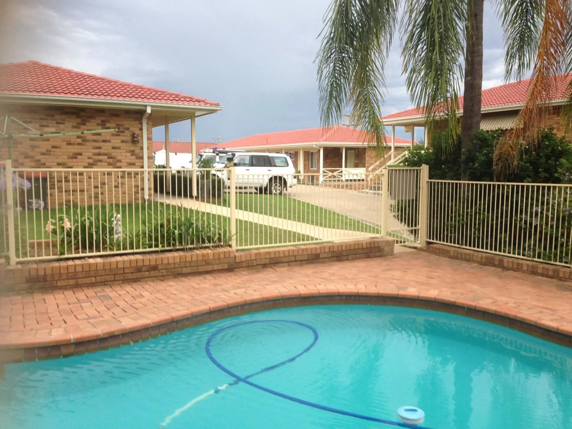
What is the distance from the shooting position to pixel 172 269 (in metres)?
7.86

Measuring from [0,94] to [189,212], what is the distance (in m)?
7.82

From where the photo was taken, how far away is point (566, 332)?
18.2ft

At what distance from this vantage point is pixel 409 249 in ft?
35.4

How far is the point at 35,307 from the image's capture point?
6.01 meters

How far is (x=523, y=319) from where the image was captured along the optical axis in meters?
6.03

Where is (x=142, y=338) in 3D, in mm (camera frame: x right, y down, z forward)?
(-1710, 1485, 5578)

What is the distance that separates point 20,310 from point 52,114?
3.15m

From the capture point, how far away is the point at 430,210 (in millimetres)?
10523

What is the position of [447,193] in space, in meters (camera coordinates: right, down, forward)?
(3.43, -0.45, 9.97)

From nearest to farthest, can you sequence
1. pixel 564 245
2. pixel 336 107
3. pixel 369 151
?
pixel 564 245 → pixel 336 107 → pixel 369 151

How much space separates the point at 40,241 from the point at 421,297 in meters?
6.09

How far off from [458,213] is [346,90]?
3.45m

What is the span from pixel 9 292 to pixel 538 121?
8478 mm

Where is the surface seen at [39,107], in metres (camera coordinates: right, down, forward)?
(-0.55, -0.24, 1.04)

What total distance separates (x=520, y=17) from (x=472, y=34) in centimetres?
190

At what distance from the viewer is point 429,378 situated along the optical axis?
5109mm

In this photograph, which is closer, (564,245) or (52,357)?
(52,357)

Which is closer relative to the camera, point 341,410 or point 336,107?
point 341,410

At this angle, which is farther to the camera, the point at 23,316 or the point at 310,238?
the point at 310,238

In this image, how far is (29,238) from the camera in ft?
26.6

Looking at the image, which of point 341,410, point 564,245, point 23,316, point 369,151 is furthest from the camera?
point 369,151

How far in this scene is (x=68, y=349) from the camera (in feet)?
16.6
